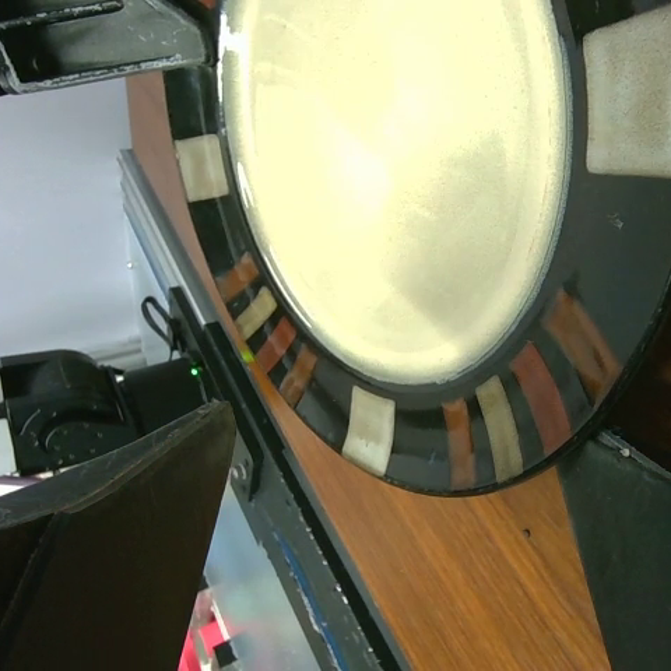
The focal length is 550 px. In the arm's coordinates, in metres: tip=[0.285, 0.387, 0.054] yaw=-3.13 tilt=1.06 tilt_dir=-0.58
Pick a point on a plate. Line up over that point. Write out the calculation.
Plate: pixel (517, 147)
Spot straight below the gripper: (461, 387)
Offset right in the image ≈ 0.011 m
Offset up in the image ≈ 0.068 m
Image right, in the arm's axes = (cos(yaw), sin(yaw)) = (cos(-3.13), sin(-3.13)) = (-1.000, -0.012)
Image up, in the arm's axes = (-sin(yaw), cos(yaw)) = (0.012, -1.000)
Move = offset right · image right + offset up · image up = 0.011 · (-1.000, -0.012) + 0.068 · (0.012, -1.000) = (-0.010, -0.068) m
Goal = tip + move = (0.285, 0.387) + (-0.010, -0.068) = (0.275, 0.319) m
Distance to move = √((-0.010)² + (-0.068)²) = 0.069 m
Lined up already (within 0.02 m)? 0.069 ≥ 0.02, so no
